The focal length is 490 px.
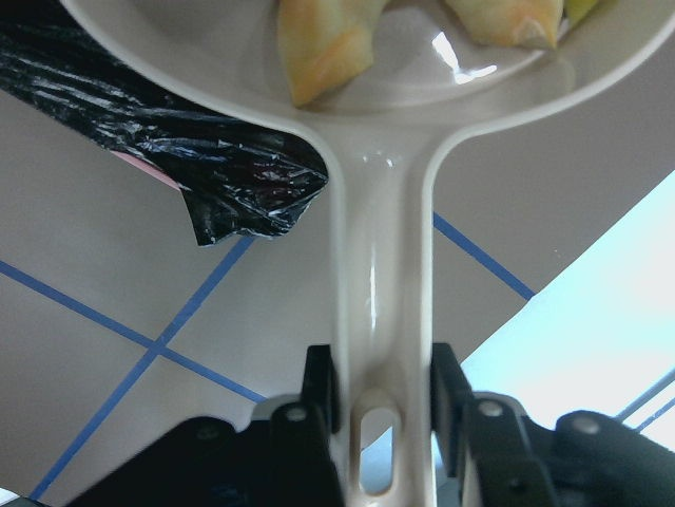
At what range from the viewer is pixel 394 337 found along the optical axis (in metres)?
0.156

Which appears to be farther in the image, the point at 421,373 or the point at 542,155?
the point at 542,155

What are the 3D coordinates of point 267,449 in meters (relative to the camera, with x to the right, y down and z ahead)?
(-0.016, 0.039, 0.098)

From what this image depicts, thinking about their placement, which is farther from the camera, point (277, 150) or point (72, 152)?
point (72, 152)

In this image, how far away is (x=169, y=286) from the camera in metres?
0.399

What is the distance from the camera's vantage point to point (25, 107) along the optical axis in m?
0.326

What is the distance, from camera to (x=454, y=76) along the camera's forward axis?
0.208 metres

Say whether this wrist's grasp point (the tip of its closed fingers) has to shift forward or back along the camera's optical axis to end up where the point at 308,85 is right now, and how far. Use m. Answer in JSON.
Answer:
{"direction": "forward", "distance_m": 0.038}

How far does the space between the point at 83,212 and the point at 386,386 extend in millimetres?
302

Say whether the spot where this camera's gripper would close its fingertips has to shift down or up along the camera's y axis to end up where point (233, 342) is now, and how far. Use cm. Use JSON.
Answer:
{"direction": "down", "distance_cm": 4.1}

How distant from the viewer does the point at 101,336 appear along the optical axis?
1.354 ft

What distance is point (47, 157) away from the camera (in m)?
0.342

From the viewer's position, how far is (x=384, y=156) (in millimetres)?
158

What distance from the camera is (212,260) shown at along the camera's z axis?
1.288 feet

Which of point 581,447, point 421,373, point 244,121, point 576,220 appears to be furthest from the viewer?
point 576,220

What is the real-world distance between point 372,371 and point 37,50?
21.9 cm

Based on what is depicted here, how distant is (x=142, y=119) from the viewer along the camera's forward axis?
9.75 inches

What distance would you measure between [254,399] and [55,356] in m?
0.174

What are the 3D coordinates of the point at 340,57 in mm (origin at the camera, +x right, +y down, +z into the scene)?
(-2, -77, 195)

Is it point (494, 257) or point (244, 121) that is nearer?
point (244, 121)

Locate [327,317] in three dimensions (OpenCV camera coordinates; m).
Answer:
(-0.016, 0.057, 0.430)

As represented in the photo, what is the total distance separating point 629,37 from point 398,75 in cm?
8.4

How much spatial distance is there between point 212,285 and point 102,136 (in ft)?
0.584

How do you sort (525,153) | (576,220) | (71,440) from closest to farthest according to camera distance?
(525,153), (576,220), (71,440)

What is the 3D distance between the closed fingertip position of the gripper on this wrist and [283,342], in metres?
0.289

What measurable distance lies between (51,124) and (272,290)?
0.199 meters

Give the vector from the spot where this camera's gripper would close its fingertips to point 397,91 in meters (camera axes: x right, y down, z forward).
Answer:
(0.010, -0.105, 0.046)
